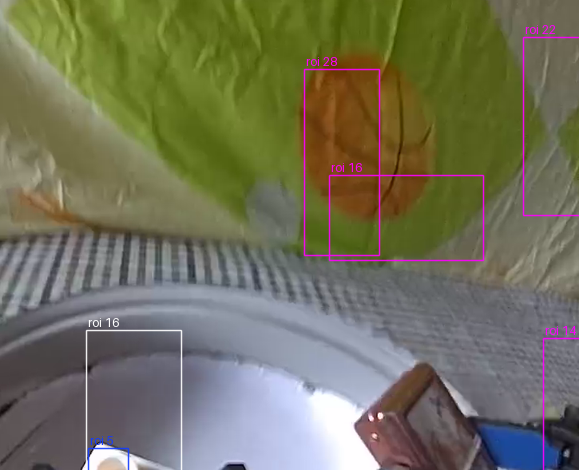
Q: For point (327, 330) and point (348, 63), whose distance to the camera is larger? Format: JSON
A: {"value": "point (348, 63)"}
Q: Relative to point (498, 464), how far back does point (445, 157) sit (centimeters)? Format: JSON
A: {"value_cm": 30.7}
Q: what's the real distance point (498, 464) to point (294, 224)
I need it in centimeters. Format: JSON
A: {"value_cm": 33.4}
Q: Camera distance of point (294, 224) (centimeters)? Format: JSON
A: {"value_cm": 48.2}
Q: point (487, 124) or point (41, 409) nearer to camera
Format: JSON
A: {"value": "point (41, 409)"}
